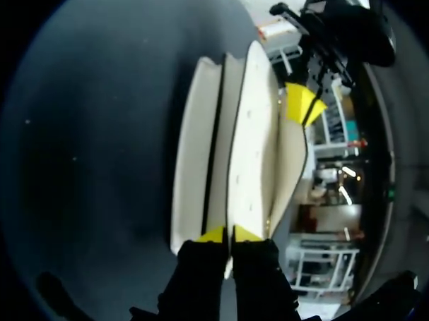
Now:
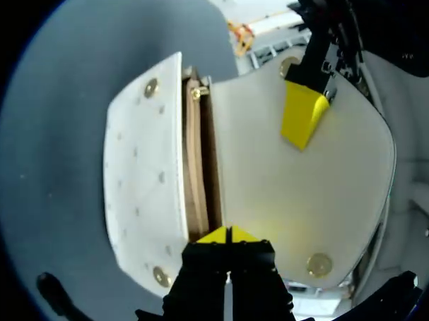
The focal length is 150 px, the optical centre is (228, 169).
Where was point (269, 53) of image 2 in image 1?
[279, 56]
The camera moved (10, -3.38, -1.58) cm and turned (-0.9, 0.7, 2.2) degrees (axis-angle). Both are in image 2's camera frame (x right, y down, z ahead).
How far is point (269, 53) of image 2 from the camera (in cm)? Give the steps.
Same point in image 1: (279, 56)
Lens distortion: too large to triangulate
Estimated depth: about 274.7 cm
